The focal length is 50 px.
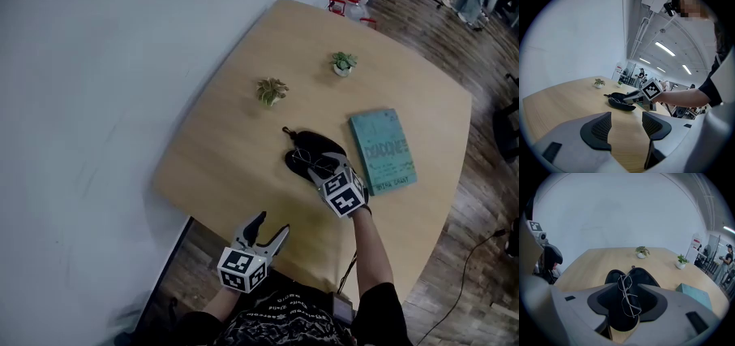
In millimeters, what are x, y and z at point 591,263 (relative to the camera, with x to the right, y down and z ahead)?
(-204, 34, 252)

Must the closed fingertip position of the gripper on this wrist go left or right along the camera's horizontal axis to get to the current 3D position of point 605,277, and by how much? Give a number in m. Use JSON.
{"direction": "left", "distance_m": 0.079}

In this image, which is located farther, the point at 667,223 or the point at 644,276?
the point at 667,223

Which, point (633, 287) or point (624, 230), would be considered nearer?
point (633, 287)

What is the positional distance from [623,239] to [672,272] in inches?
21.29

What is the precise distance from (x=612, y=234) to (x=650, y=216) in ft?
1.673

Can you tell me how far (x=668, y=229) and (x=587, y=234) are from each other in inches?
43.33

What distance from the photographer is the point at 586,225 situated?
41.5 cm

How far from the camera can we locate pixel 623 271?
0.223 meters

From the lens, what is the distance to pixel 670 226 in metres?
0.563

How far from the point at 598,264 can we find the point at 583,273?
87 mm

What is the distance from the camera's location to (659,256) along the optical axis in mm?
391

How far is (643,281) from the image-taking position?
6.24 inches

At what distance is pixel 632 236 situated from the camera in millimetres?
568

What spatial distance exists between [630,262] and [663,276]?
0.186m

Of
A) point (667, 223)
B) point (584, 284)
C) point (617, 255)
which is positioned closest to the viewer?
point (584, 284)

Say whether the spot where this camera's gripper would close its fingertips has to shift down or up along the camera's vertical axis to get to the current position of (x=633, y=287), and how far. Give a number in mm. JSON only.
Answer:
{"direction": "down", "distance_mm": 40}

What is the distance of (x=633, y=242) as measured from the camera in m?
0.604

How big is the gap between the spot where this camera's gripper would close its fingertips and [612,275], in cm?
6.9

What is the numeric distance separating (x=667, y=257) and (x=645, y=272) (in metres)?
0.378

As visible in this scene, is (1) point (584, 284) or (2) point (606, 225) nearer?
(1) point (584, 284)

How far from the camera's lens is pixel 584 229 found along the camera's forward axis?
16.99 inches

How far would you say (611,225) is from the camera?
474 mm

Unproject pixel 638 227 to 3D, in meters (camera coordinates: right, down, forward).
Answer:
(0.125, -0.348, 0.529)

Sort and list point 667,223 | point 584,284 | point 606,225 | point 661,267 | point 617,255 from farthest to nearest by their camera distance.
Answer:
1. point 667,223
2. point 606,225
3. point 617,255
4. point 661,267
5. point 584,284

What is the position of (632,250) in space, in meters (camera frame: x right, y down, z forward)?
(0.052, -0.064, 0.449)

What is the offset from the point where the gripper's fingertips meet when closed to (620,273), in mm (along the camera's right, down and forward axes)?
(-18, 4, 71)
